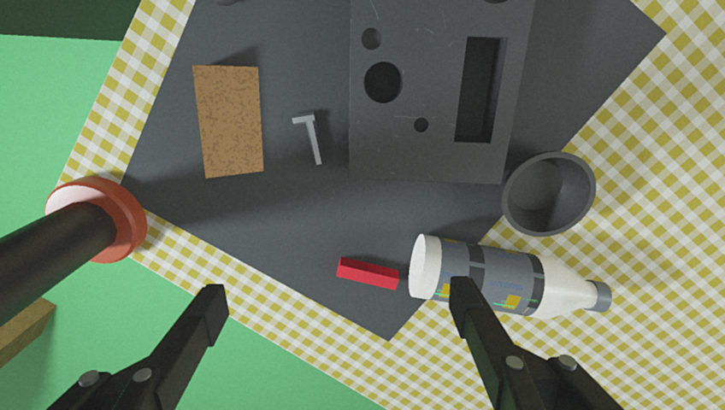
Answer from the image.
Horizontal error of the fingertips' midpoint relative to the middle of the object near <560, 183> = 6.7 inches
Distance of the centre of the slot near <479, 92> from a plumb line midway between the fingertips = 4.6 inches
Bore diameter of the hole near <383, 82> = 1.2 inches
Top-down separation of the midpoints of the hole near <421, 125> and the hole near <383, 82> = 1.8 inches
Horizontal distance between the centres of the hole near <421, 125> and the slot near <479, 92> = 2.0 inches
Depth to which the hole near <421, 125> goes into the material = 0.4 inches
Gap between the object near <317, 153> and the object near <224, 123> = 1.2 inches
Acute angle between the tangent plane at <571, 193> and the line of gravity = 27 degrees
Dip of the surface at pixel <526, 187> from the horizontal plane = 0 degrees
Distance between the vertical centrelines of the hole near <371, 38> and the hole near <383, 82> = 1.3 inches
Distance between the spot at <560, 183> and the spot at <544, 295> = 4.2 inches
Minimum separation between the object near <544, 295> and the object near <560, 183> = 0.8 inches
